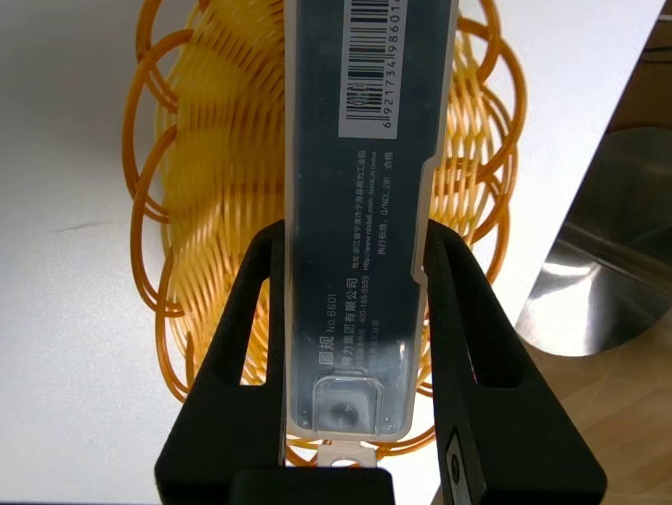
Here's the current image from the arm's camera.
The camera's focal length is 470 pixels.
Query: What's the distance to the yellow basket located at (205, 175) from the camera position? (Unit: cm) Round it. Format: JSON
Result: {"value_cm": 16}
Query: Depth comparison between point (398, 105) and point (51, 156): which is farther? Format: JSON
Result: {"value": "point (51, 156)"}
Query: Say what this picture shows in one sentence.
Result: A black gripper is holding a slim dark package with a barcode over a yellow woven basket on a white surface.
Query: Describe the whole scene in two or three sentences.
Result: A black two-fingered gripper holds a long, dark package with a clear plastic edge, a barcode and Chinese text printed on it. Behind it, a yellow woven basket with a looped orange-brown rim sits on a white surface. At the right, beyond the edge of the surface, there is a shiny metallic object and a light brown floor.
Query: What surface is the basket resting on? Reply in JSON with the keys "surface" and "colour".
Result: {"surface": "flat tabletop", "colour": "white"}
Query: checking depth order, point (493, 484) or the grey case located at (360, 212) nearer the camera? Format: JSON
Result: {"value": "point (493, 484)"}
